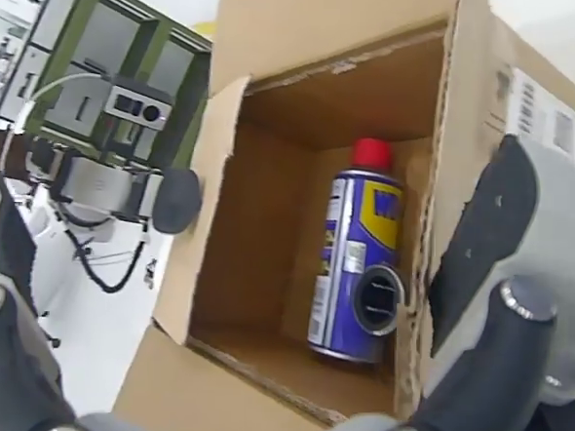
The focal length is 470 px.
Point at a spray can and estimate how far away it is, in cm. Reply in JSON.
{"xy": [356, 286], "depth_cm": 38.8}
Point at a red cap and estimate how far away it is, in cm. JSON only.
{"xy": [373, 153], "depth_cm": 43.6}
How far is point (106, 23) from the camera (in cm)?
196.6
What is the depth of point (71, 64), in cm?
199.7
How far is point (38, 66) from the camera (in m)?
1.993
